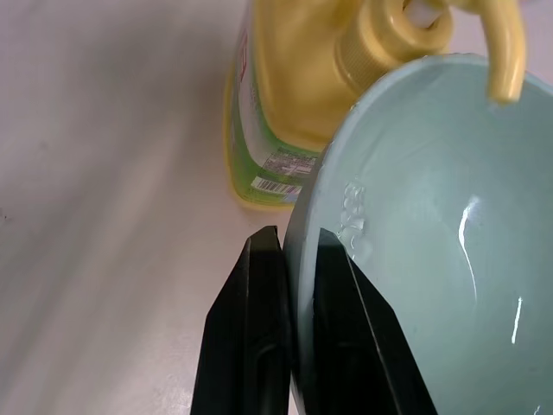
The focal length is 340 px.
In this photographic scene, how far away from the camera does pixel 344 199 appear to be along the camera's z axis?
0.113 m

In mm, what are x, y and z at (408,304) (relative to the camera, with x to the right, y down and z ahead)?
(52, 37, 129)

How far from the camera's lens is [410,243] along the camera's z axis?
132 mm

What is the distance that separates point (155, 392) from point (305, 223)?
0.574ft

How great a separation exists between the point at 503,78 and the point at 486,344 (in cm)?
11.3

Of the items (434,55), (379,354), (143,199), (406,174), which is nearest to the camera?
(379,354)

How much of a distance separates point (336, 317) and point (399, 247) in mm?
80

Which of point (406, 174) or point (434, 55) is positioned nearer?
point (434, 55)

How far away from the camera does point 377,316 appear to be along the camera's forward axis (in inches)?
2.44

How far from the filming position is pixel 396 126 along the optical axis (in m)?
0.110

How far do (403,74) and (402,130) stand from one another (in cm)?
3.2

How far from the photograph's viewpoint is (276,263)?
69 millimetres

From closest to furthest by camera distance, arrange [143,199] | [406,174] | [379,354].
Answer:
[379,354]
[406,174]
[143,199]

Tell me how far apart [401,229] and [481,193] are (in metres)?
0.039

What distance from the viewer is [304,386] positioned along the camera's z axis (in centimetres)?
6.2

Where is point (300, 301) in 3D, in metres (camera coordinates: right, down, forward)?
(0.006, 0.018, 0.067)

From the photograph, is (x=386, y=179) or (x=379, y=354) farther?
(x=386, y=179)

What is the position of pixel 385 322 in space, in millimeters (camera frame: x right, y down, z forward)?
(21, 21, 62)

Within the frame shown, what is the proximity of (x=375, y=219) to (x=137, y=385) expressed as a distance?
162 millimetres

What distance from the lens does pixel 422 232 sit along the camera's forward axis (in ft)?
0.437

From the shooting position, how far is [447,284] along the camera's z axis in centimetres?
13.5

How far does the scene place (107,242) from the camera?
204 mm
